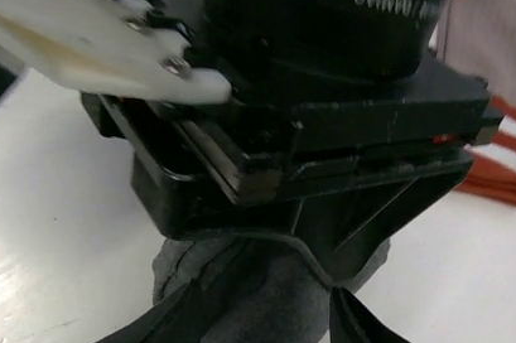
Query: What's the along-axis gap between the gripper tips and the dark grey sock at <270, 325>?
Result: 1.2 cm
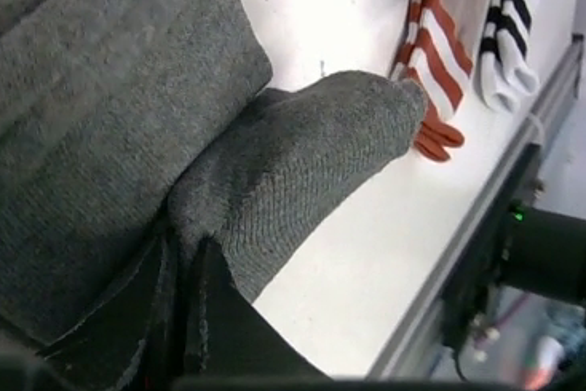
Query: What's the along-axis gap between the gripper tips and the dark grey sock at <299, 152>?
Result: 1.5 cm
